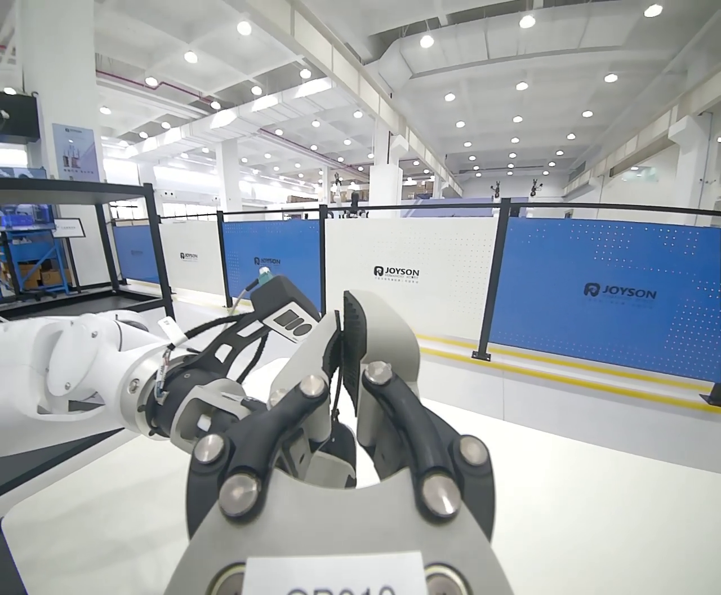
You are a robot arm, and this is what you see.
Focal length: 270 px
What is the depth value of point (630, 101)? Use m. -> About 3.70 m.
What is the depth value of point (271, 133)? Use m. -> About 5.42 m.
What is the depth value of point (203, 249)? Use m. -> About 2.68 m.
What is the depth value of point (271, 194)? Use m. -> About 6.23 m.
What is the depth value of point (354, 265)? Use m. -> About 2.17 m.
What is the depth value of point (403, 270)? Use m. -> About 2.01 m.
